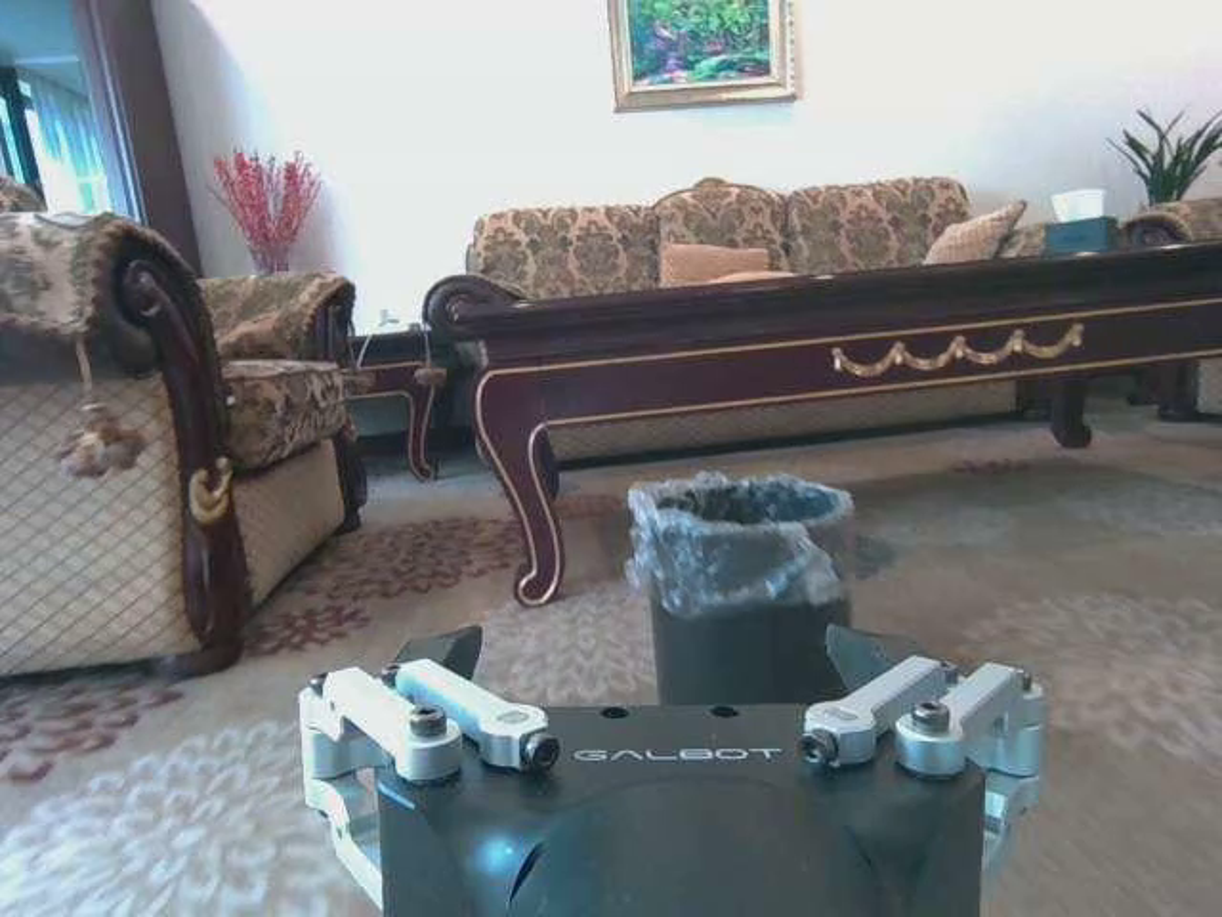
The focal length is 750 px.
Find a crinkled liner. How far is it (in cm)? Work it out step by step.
Position in the image: (722, 545)
Endpoints: (634, 545), (850, 545)
Size in pixels = 850 - 634 = 216 px
Physical size: about 21.1 cm
Distance = focal length * physical size / size in pixels = 750 * 21.1 / 216 = 73.3 cm
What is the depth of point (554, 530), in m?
1.289
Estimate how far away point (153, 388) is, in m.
1.056
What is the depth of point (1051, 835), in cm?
63.8
